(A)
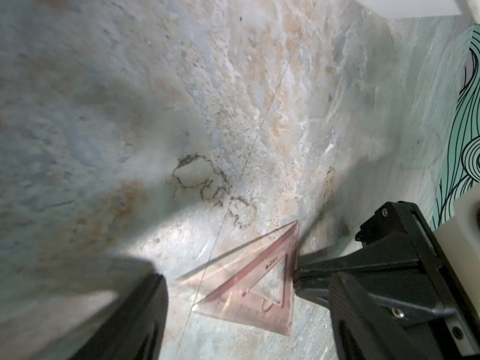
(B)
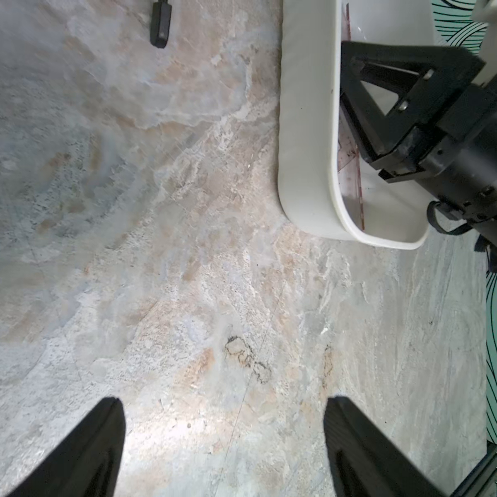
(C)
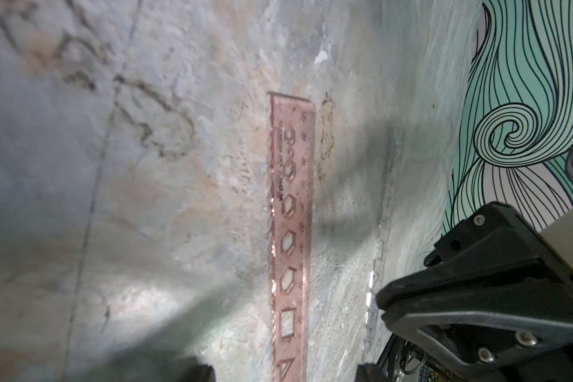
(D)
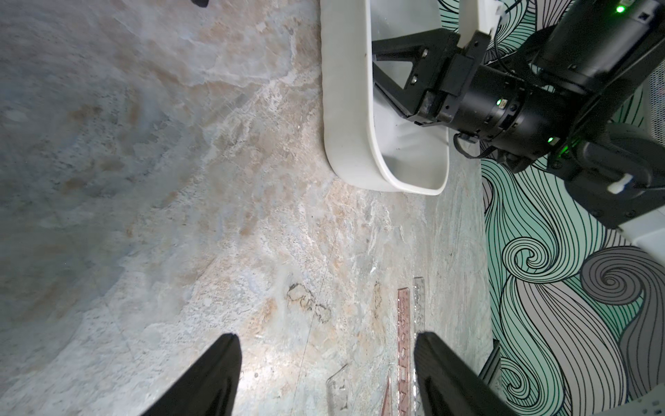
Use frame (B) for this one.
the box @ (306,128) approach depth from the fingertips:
161 millimetres
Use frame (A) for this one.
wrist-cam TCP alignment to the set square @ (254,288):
4 millimetres right / 46 millimetres down
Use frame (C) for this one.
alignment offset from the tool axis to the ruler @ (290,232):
3 millimetres right / 29 millimetres up
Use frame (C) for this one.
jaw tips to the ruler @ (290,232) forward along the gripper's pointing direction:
49 millimetres
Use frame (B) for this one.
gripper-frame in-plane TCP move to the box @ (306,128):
61 millimetres right / 72 millimetres up
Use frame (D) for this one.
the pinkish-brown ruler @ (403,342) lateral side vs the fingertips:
right
